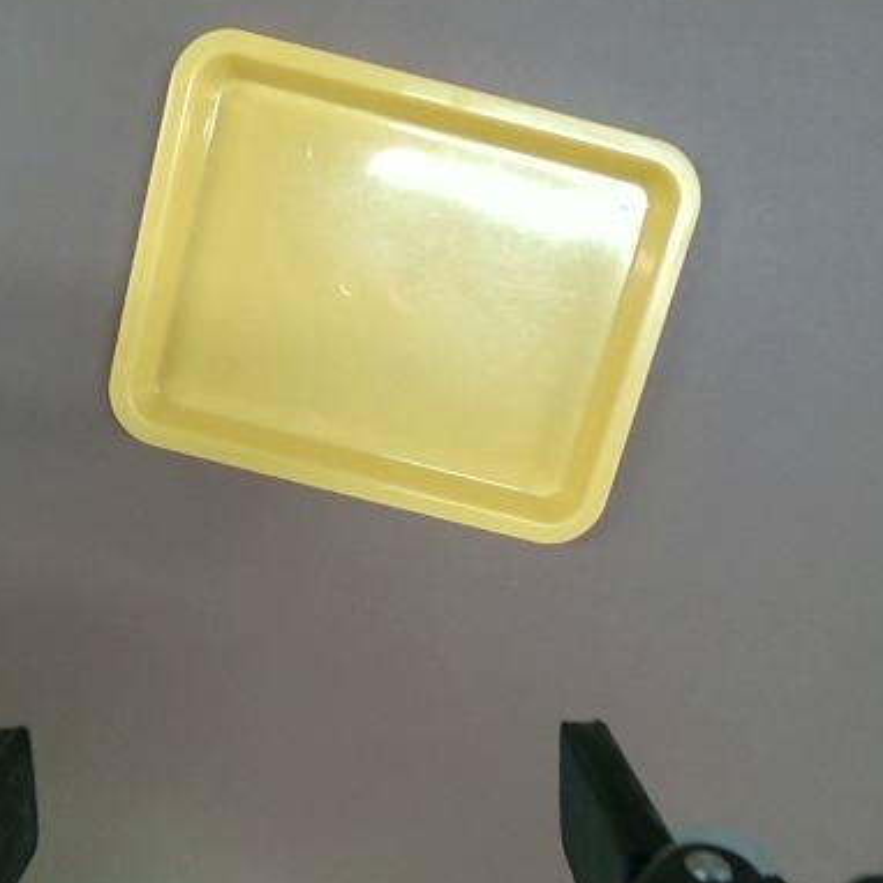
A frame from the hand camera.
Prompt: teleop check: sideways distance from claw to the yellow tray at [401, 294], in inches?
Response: My estimate is 1.7 inches right.

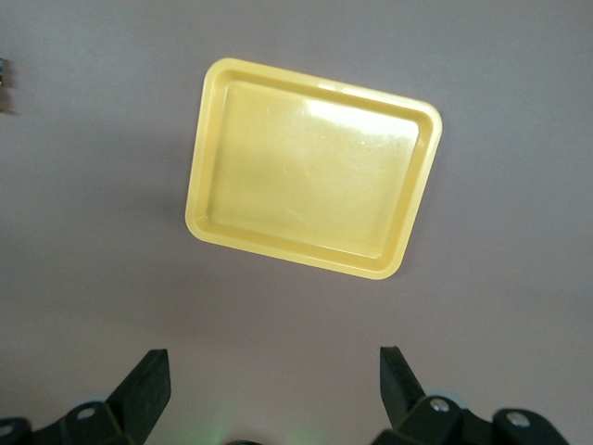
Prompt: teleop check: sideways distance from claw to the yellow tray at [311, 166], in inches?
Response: My estimate is 1.3 inches right.

